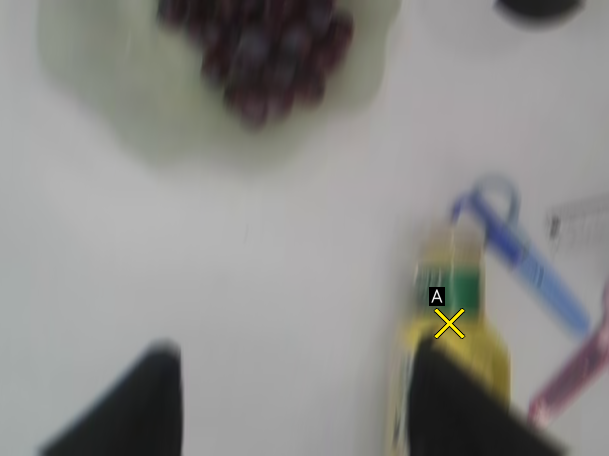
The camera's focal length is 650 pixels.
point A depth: 0.391 m
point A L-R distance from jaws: 0.094 m to the right
